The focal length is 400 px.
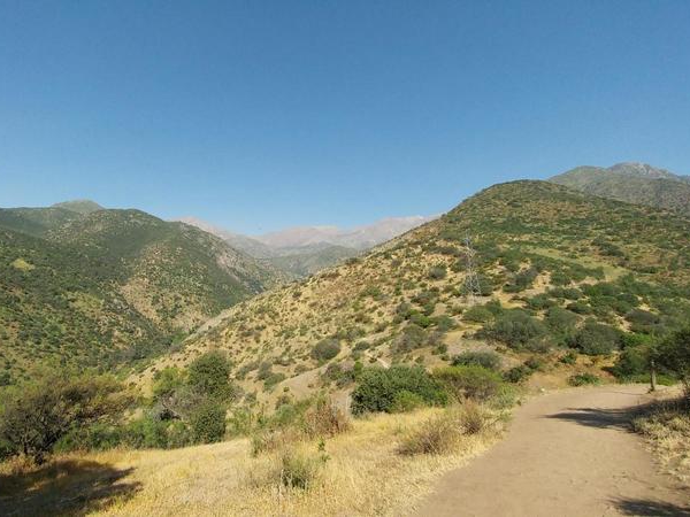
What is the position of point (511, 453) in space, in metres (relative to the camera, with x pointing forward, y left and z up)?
(9.69, -3.78, -4.52)

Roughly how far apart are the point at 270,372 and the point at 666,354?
29.4 meters

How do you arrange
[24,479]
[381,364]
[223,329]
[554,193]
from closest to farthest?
1. [24,479]
2. [381,364]
3. [223,329]
4. [554,193]

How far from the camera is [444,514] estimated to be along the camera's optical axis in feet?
21.1

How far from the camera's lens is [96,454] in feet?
47.1

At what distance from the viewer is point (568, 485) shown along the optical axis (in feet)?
24.6

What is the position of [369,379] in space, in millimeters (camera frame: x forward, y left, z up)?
(18748, -1060, -5672)

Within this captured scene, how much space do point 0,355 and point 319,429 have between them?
58770 mm

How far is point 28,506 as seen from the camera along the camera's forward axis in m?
8.83

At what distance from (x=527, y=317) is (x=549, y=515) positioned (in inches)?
1096

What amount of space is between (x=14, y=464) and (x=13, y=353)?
5248 centimetres

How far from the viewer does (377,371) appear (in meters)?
19.5

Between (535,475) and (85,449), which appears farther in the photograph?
(85,449)

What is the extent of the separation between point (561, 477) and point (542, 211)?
64.9 meters

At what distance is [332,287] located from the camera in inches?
2181

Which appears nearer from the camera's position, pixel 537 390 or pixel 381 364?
pixel 537 390

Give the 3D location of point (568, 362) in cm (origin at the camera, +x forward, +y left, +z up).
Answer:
(2799, -1450, -687)

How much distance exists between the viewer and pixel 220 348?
49.0 meters

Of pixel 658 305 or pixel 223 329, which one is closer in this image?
pixel 658 305

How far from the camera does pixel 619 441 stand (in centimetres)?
1046

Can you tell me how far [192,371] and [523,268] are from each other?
36.0 m

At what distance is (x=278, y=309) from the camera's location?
2167 inches

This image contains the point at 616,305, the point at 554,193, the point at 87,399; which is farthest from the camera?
the point at 554,193
